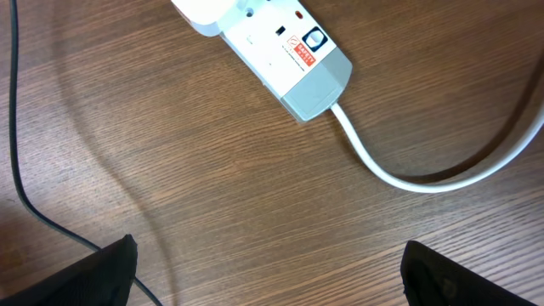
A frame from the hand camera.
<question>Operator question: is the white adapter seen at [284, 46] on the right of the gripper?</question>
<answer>yes</answer>
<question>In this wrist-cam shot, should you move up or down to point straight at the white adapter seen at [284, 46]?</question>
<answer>In the picture, up.</answer>
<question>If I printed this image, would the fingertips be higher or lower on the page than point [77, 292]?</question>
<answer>In the image, the fingertips appear higher than point [77, 292].</answer>
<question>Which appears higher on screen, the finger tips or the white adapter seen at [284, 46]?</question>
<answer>The white adapter seen at [284, 46] is higher in the camera image.</answer>
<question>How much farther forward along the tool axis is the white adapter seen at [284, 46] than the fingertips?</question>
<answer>The white adapter seen at [284, 46]: 16.2 centimetres.</answer>
